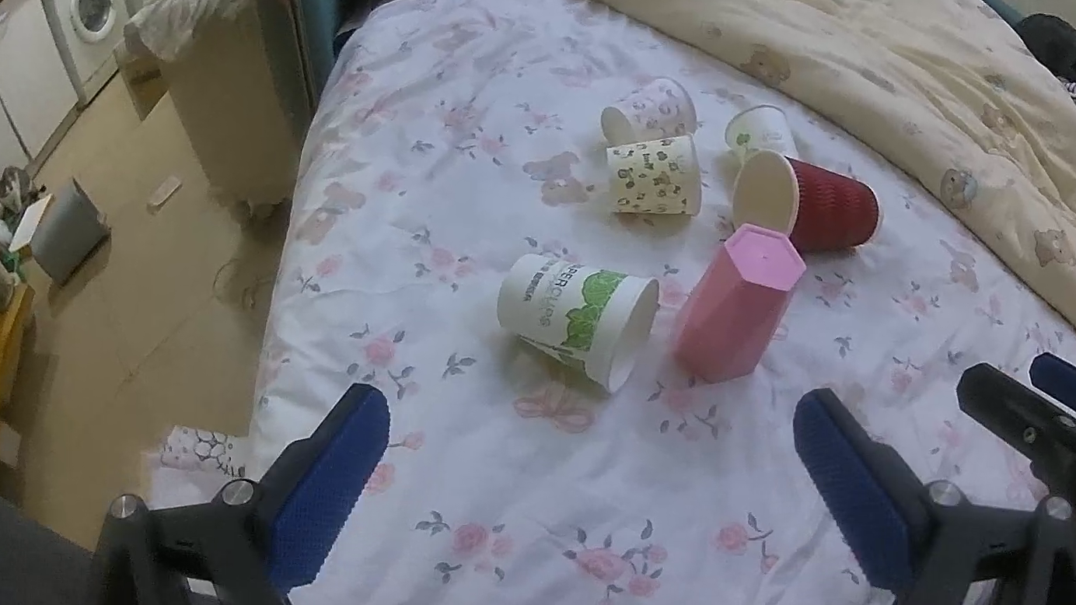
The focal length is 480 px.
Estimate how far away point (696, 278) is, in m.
0.363
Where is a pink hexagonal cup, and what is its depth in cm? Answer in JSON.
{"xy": [735, 306], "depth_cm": 26.2}
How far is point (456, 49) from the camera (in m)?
0.528
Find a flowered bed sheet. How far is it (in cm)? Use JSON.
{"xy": [641, 559], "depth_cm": 21.8}
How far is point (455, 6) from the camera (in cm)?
60.8
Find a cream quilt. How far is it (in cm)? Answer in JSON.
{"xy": [917, 68], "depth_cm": 58.9}
